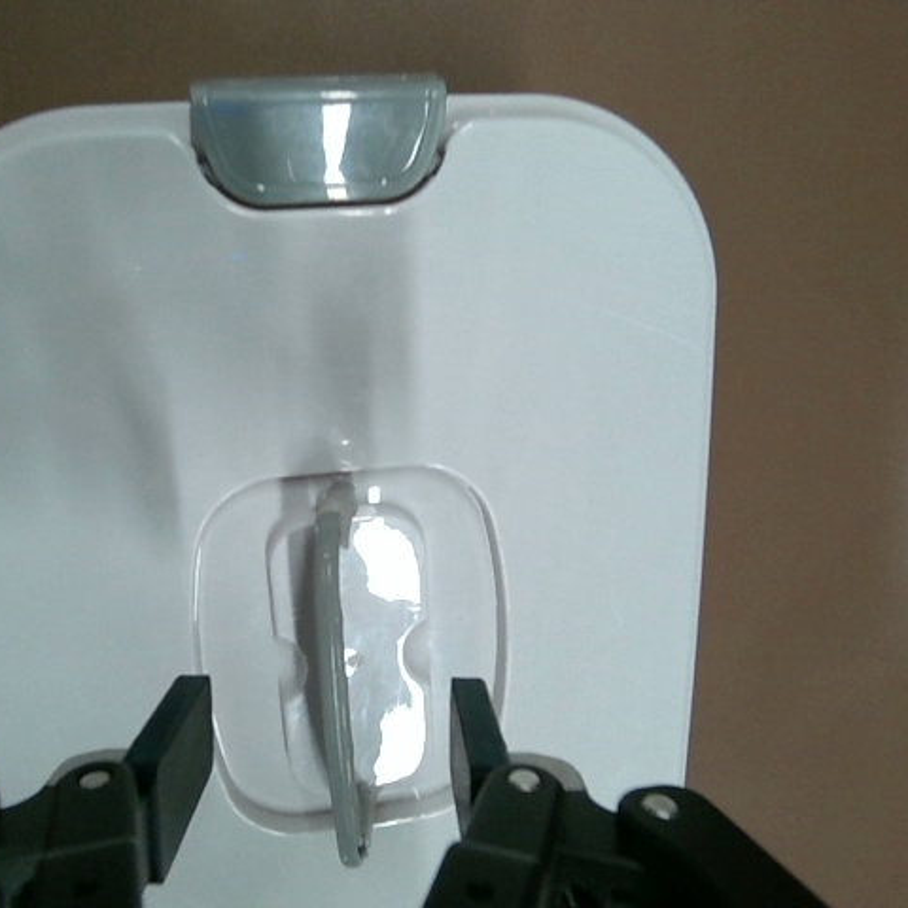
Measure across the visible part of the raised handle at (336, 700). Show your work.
Actual size ~ 10.9 cm
Endpoints: (327, 493), (344, 865)
Size in the image = sqrt((344 - 327)**2 + (865 - 493)**2) = 372 px
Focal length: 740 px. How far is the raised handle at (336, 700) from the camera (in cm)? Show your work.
Distance from the camera = focal length * actual size / size in the image = 740 * 10.9 / 372 = 21.7 cm
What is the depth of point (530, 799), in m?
0.11
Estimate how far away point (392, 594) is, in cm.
22.5
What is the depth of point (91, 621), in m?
0.22
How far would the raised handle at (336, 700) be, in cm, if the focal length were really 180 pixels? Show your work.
Distance from the camera = focal length * actual size / size in the image = 180 * 10.9 / 372 = 5.3 cm
